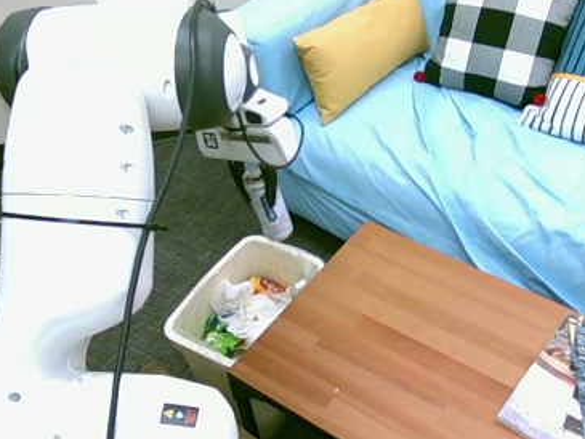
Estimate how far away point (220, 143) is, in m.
1.120
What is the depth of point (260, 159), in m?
1.096
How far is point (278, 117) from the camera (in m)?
1.037
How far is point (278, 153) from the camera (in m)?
1.065
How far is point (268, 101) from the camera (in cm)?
103.8
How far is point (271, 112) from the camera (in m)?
1.022
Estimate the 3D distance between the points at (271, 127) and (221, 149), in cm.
14.0
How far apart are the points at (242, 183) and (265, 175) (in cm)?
6.3
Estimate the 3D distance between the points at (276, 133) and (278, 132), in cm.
0.4
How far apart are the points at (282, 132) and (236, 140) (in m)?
0.102
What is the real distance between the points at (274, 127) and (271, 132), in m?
0.010
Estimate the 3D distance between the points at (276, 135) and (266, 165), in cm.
8.4
